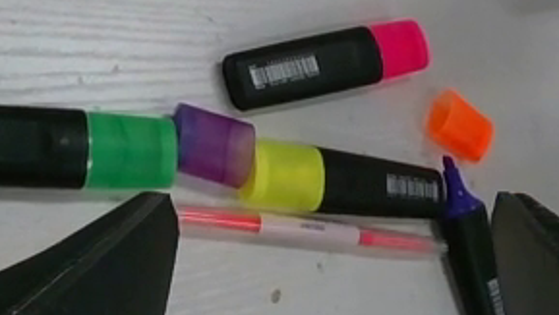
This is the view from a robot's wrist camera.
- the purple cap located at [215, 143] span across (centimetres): 2.9
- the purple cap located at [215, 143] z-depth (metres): 0.281
